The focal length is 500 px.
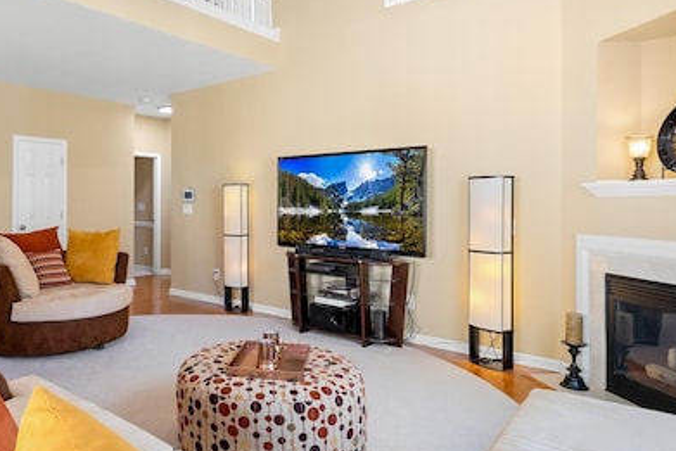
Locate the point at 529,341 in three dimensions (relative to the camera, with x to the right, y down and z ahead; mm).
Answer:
(1367, 845, 3982)

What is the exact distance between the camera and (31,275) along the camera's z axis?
3.48m

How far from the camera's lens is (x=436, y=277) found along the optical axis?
14.2 ft

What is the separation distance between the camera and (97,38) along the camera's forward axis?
3.79 m

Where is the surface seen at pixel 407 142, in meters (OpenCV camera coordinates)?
(0.56, -0.72, 4.39)

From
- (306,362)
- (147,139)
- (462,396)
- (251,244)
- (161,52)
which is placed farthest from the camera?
(147,139)

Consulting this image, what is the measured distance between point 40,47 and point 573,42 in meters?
4.18

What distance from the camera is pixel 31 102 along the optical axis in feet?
17.3

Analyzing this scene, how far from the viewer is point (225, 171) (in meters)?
5.53

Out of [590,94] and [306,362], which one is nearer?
[306,362]

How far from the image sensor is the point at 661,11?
3.11m

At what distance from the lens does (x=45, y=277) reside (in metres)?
3.76

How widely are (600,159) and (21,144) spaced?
5597 mm

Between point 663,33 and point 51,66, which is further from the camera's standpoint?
point 51,66

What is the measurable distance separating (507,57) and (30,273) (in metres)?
3.97

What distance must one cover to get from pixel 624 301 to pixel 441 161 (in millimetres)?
1576

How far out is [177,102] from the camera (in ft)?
19.4

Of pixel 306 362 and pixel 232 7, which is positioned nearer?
pixel 306 362

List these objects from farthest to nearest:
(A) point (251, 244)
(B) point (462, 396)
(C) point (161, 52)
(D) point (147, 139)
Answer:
1. (D) point (147, 139)
2. (A) point (251, 244)
3. (C) point (161, 52)
4. (B) point (462, 396)

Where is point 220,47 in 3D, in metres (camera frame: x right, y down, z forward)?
(-1.08, -1.63, 4.36)

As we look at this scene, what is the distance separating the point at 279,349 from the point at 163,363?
1.47m

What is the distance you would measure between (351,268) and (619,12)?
2546 mm

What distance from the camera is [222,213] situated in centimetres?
556
